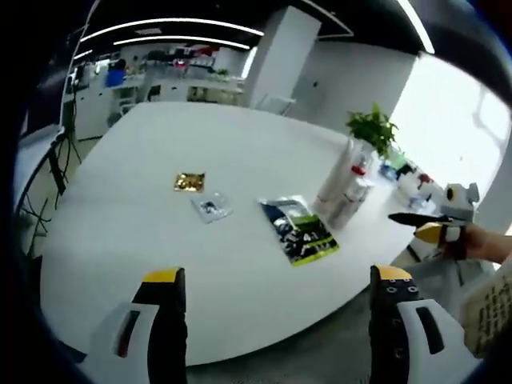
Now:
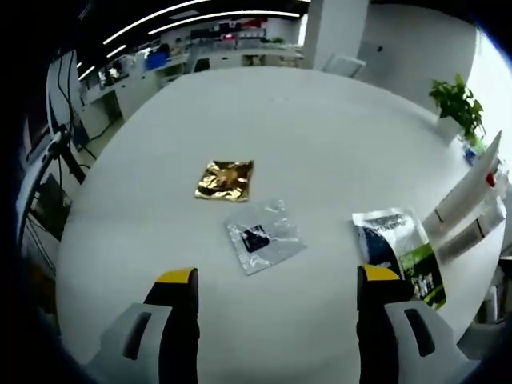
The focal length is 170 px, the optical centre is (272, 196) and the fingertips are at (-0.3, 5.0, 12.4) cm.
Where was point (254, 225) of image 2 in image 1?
[207, 201]
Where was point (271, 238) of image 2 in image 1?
[217, 207]
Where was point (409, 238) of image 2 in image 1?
[298, 211]
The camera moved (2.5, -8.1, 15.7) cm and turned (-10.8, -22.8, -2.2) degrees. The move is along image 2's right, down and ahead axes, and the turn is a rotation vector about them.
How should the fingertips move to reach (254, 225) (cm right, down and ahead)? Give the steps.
Same point in image 1: (207, 201)
Lens distortion: small
With the camera's turn undone = (207, 201) rotated by (10.8, 22.8, 2.2) degrees = (278, 168)
Disparity in y = 168 - 225 = -57 px
Pixels from centre = 168 - 196 = -28 px
Depth = (focal length * move down - pixels from centre * move ahead) / disparity = (170 * (-8.1) - (-28) * 15.7) / (-57) = (-1377 - (-439.6)) / (-57) = -937.4 / (-57) = 16.4 cm
Right of the camera = (x - centre x) * depth / focal length = (254 - 272) * 16.4 / 170 = -1.7 cm
Down from the camera = (y - centre y) * depth / focal length = (225 - 196) * 16.4 / 170 = 2.8 cm
Offset = (right, down, depth) - fingertips = (-1.7, 2.8, 16.4) - (-0.3, 5.0, 12.4) = (-1.4, -2.2, 4.0) cm
Between the fingers? no
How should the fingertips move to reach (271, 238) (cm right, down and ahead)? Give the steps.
Same point in image 1: (217, 207)
Lens distortion: small
With the camera's turn undone = (217, 207) rotated by (10.8, 22.8, 2.2) degrees = (287, 174)
Disparity in y = 174 - 238 = -64 px
Pixels from centre = 174 - 196 = -22 px
Depth = (focal length * move down - pixels from centre * move ahead) / disparity = (170 * (-8.1) - (-22) * 15.7) / (-64) = (-1377 - (-345.4)) / (-64) = -1031.6 / (-64) = 16.1 cm
Right of the camera = (x - centre x) * depth / focal length = (271 - 272) * 16.1 / 170 = -0.1 cm
Down from the camera = (y - centre y) * depth / focal length = (238 - 196) * 16.1 / 170 = 4.0 cm
Offset = (right, down, depth) - fingertips = (-0.1, 4.0, 16.1) - (-0.3, 5.0, 12.4) = (0.2, -1.0, 3.7) cm
Between the fingers? no
